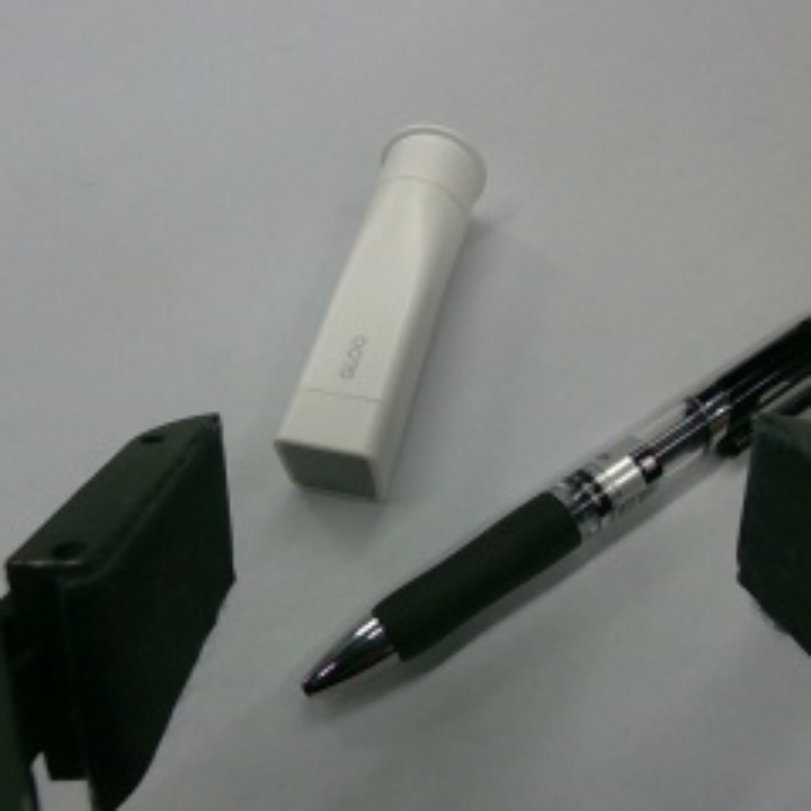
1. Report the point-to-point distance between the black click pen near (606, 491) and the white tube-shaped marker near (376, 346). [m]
0.052 metres.
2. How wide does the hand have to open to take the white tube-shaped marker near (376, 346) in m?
0.022 metres.
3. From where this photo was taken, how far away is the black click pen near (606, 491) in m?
0.135 metres.
